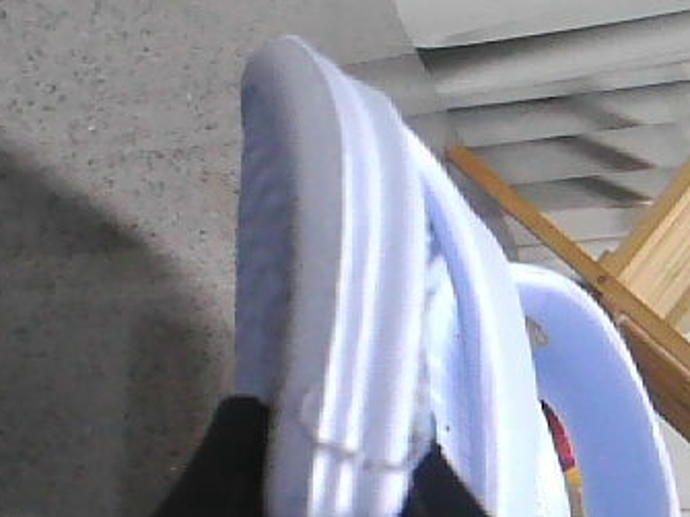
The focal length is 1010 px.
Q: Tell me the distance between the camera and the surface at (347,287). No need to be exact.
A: 103 millimeters
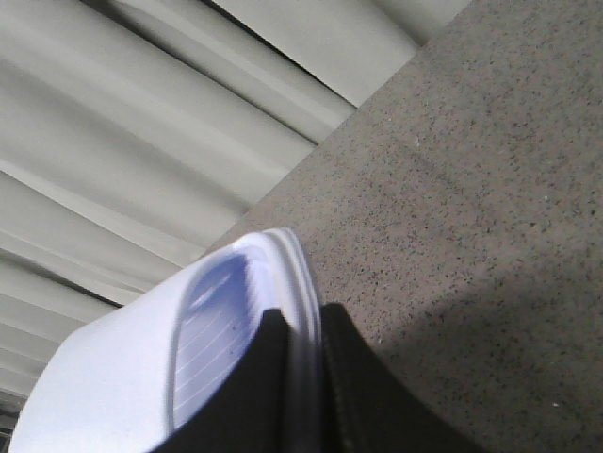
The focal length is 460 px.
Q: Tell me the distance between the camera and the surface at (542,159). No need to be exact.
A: 270 millimeters
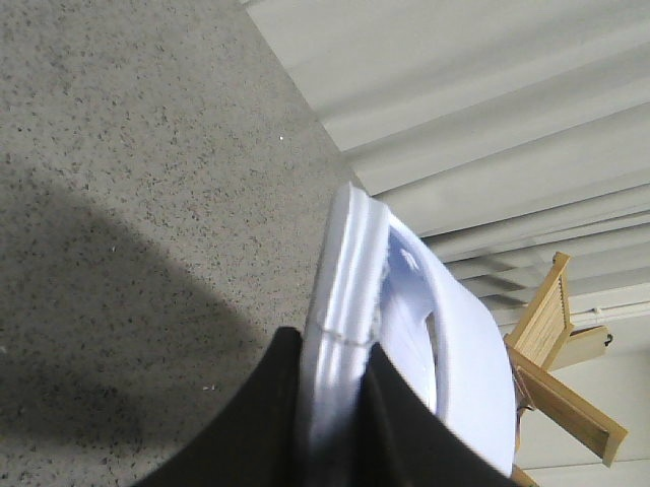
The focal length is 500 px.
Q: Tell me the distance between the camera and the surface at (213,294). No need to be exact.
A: 331 millimeters
